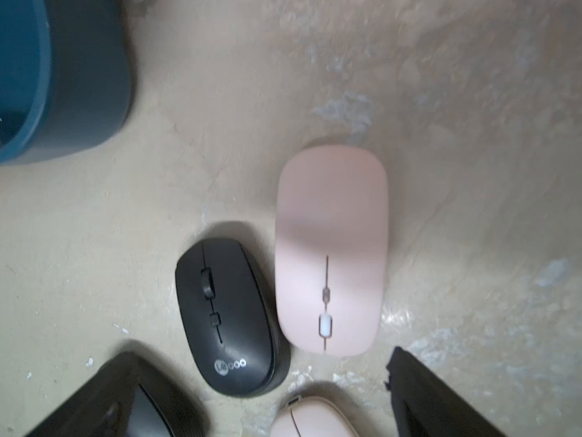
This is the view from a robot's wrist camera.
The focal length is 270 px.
pixel column 253, row 191 z distance from camera: 7 inches
pixel column 88, row 200 z distance from camera: 7 inches
depth at pixel column 0, row 88: 7 inches
deeper object, pixel column 107, row 112 vs pixel column 246, row 418: Pixel column 246, row 418
camera range to pixel column 382, row 368: 7 inches
point-to-point distance pixel column 0, row 88–pixel column 107, row 112: 5 inches
pixel column 246, row 185 observed depth: 7 inches
true distance pixel column 382, row 368 to pixel column 253, row 191: 5 inches
